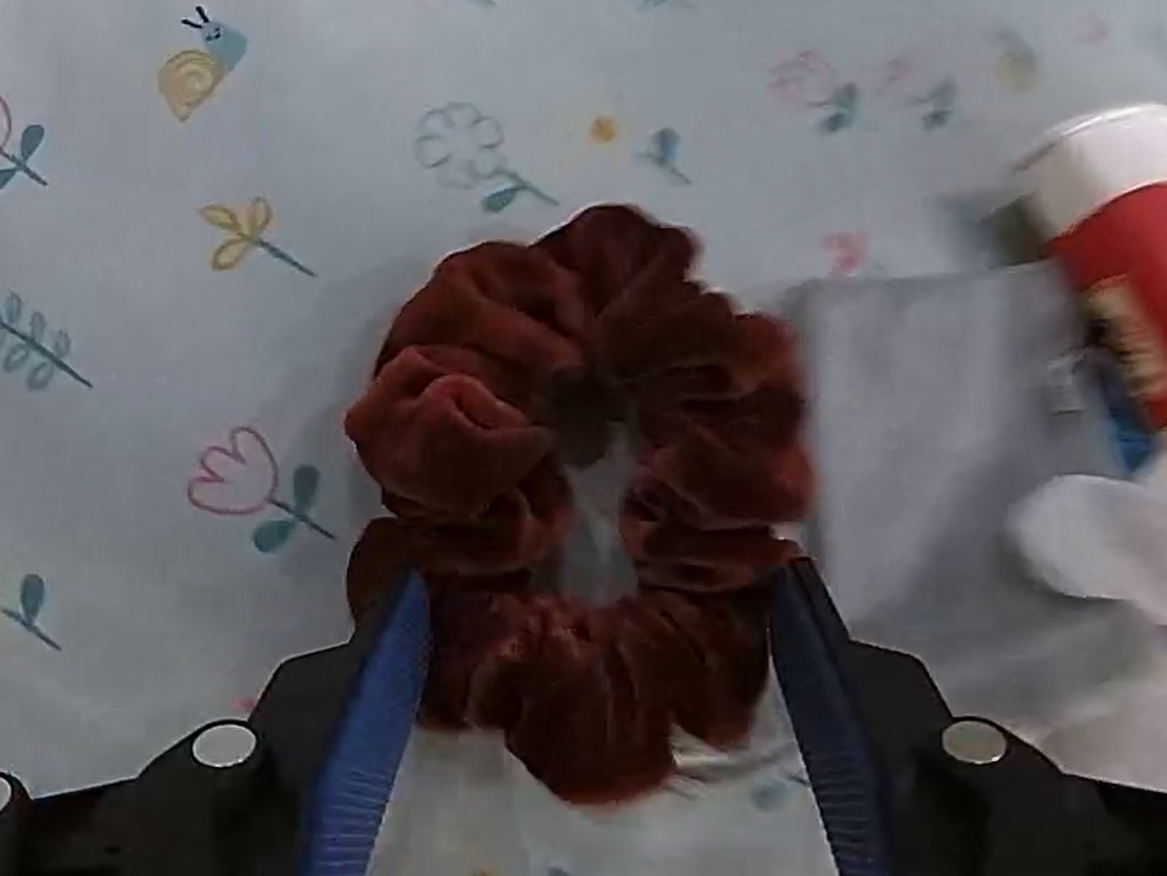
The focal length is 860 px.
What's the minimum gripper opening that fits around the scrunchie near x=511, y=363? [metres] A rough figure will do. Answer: Approximately 0.06m
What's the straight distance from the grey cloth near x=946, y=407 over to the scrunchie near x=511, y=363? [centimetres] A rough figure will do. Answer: Approximately 10cm
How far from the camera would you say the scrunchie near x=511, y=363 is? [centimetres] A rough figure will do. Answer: Approximately 13cm
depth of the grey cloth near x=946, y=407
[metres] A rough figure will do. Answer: Approximately 0.17m
